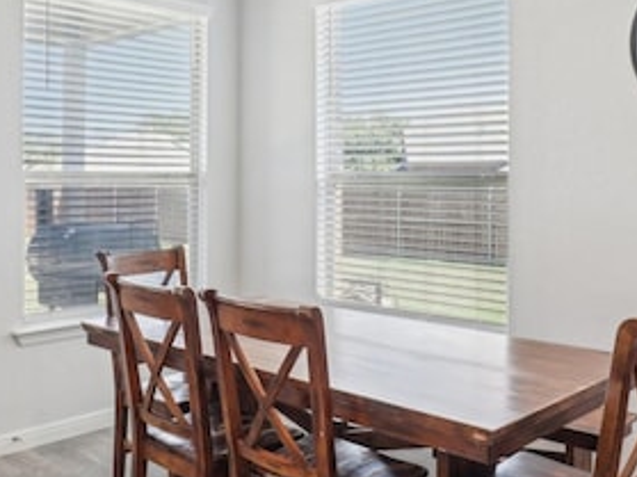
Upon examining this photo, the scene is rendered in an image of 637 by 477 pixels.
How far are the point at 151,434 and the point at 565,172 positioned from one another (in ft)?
6.55

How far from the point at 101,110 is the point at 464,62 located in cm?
186

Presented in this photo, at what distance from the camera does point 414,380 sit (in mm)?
2290

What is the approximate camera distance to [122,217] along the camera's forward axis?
4.24 meters

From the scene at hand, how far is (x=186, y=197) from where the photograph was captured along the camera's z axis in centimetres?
453

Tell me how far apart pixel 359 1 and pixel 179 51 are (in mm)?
1075

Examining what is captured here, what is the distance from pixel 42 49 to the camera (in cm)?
379

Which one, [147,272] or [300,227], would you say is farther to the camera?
[300,227]

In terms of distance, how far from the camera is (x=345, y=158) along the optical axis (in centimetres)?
428

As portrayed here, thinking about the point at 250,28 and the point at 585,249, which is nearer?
the point at 585,249

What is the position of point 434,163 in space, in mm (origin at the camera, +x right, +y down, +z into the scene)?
(558, -372, 3901)

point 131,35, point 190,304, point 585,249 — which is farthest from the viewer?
point 131,35

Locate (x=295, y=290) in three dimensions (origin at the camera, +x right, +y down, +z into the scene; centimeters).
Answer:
(-14, 29, 450)

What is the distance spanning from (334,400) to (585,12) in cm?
209

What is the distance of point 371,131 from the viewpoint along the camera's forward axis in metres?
4.14

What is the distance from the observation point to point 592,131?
3343 millimetres

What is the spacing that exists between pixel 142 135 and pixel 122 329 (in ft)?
6.28

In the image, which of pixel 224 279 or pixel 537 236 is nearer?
pixel 537 236

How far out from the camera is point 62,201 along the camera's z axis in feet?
13.0

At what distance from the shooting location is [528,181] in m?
3.55

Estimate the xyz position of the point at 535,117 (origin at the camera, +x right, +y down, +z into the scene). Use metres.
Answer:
(0.93, -0.53, 3.51)

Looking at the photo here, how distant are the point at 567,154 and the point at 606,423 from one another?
1.78 meters

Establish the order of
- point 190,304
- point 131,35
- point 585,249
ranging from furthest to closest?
point 131,35
point 585,249
point 190,304
